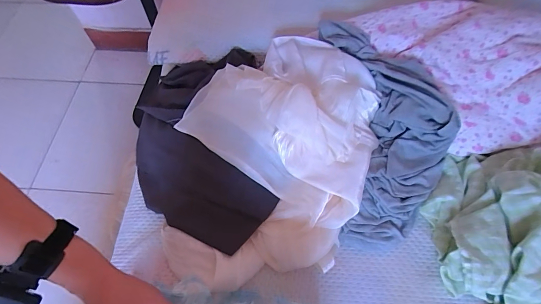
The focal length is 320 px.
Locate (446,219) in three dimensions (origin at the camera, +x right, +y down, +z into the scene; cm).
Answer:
(33.1, 12.7, 59.5)

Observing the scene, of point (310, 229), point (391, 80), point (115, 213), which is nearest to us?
point (310, 229)

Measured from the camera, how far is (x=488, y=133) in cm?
60.6

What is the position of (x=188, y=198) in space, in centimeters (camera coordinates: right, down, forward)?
(-15.5, 8.7, 59.6)

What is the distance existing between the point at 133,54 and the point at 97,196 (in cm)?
71.2

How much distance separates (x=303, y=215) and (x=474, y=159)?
0.364 metres

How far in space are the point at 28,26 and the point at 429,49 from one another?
81.98 inches

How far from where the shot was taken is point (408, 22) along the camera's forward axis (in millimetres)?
658

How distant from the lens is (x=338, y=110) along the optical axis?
581mm

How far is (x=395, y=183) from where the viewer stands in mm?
589

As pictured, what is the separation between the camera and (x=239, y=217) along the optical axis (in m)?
0.572

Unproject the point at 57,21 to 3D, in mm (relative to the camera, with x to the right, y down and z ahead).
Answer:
(-1120, -686, 1669)

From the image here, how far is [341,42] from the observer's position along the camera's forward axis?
0.641 metres

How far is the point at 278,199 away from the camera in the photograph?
0.585 meters

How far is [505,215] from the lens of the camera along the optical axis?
0.530 m

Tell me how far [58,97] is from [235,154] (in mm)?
1343

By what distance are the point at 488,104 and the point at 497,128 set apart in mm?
49

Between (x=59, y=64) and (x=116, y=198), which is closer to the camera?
(x=116, y=198)

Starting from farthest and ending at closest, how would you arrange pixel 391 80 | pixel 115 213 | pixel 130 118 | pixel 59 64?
1. pixel 59 64
2. pixel 130 118
3. pixel 115 213
4. pixel 391 80

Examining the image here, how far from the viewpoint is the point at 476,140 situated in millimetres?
616

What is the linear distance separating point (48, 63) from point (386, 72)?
1681 millimetres

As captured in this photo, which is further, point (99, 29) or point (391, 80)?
point (99, 29)

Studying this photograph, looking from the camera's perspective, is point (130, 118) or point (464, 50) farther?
point (130, 118)
